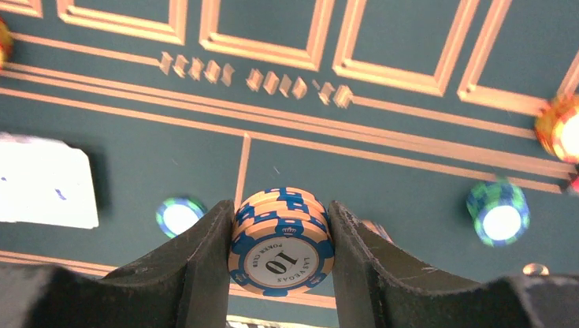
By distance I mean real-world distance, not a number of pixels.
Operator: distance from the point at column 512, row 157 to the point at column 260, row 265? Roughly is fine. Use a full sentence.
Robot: A string stretched from the point at column 512, row 157 to the point at column 260, row 265 would measure 9 inches.
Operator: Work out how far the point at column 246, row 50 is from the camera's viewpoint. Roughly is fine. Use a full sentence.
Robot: The point at column 246, row 50 has a depth from the camera of 9 inches.
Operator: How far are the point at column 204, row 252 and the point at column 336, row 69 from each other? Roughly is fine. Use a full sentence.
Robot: The point at column 336, row 69 lies at a distance from the point at column 204, row 252 of about 7 inches.
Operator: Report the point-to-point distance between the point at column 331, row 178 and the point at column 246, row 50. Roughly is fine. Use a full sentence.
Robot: As the crow flies, the point at column 331, row 178 to the point at column 246, row 50 is 5 inches.
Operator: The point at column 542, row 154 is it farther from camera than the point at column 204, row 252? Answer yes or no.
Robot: yes
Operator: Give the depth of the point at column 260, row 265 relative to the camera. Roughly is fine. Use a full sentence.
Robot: From the look of it, the point at column 260, row 265 is 5 inches from the camera.
